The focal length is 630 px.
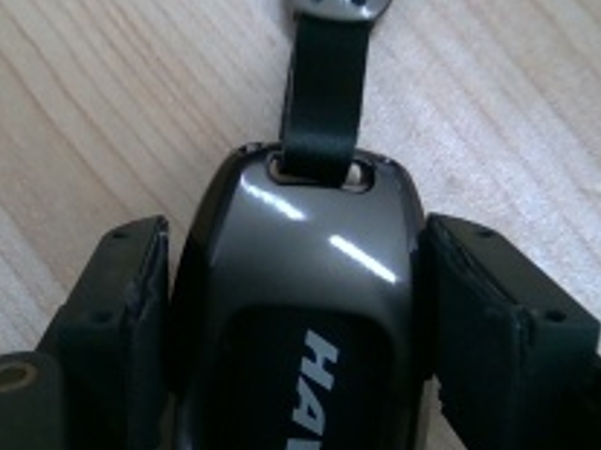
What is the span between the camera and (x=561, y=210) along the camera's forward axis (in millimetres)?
114

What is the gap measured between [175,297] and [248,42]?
0.051 m

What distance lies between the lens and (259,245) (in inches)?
3.15

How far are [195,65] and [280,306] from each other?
0.178 ft

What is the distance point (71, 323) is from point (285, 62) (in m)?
0.066

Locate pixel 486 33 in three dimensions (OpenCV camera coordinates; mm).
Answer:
(32, -34, 114)

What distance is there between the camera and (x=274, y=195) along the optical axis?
0.268 ft

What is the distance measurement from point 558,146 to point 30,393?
9.5cm

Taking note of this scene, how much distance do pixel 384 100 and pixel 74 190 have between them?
0.058 metres

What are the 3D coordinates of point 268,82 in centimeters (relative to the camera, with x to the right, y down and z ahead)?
(-0.6, -2.5, 11.3)

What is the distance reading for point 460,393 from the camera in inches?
3.22

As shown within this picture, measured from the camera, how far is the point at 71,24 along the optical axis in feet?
0.368

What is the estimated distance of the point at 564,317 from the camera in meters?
0.070

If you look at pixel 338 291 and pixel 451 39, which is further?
pixel 451 39

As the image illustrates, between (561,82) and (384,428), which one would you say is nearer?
(384,428)

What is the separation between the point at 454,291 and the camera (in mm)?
82

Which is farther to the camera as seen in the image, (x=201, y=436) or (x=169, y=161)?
(x=169, y=161)

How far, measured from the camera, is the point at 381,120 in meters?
0.114

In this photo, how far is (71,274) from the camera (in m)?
0.112

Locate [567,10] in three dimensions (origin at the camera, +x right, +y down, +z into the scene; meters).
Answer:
(0.046, -0.038, 0.115)
